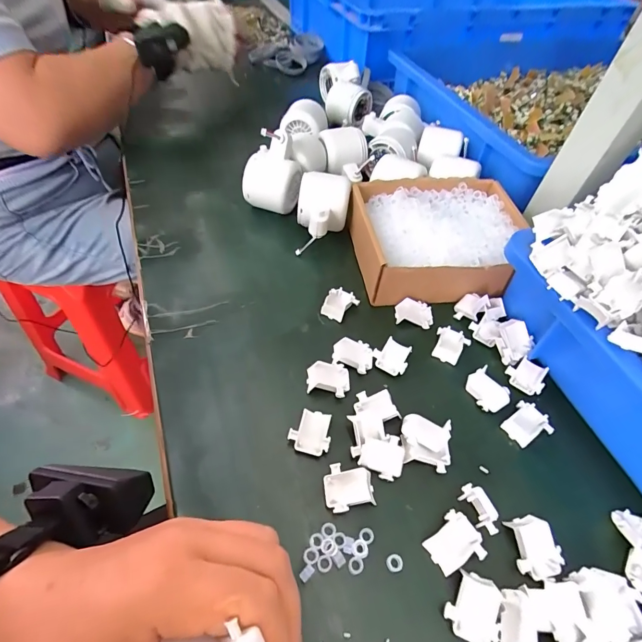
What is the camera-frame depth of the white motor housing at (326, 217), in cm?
40.3
